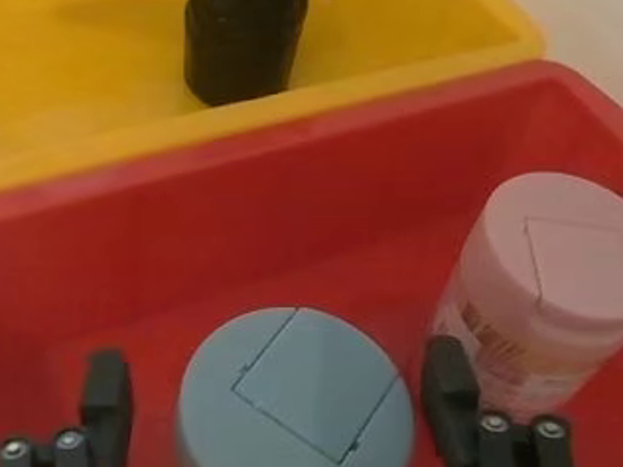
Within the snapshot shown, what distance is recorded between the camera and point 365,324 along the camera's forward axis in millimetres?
274

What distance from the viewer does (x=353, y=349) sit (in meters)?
0.17

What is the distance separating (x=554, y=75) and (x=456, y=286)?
3.82 inches

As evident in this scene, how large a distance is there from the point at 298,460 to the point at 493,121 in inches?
6.29

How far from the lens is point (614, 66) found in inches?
13.66

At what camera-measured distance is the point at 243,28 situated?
0.30m

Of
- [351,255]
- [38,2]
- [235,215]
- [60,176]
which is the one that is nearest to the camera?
[60,176]

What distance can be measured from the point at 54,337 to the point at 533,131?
18.1cm

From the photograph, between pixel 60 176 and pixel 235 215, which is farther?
pixel 235 215

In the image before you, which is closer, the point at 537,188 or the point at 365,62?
the point at 537,188

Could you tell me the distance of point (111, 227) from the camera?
0.22 metres

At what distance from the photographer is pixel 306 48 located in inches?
14.35

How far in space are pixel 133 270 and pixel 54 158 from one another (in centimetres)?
4.6

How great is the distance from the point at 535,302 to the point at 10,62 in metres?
0.25

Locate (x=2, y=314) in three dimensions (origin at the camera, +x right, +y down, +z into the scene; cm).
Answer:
(-9.0, 2.4, 22.0)

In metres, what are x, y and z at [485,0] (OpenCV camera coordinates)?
(0.066, -0.089, 0.299)

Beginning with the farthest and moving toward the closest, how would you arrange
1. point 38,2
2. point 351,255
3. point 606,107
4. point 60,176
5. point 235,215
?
point 38,2 > point 351,255 > point 606,107 > point 235,215 > point 60,176

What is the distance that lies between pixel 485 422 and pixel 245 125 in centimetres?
11.6

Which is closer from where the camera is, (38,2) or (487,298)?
(487,298)

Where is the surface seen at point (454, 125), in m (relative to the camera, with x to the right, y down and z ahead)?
(0.047, -0.037, 0.263)

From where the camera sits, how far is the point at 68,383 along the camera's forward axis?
9.43 inches

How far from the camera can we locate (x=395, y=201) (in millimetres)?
281

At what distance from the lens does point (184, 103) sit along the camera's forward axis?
0.33 m
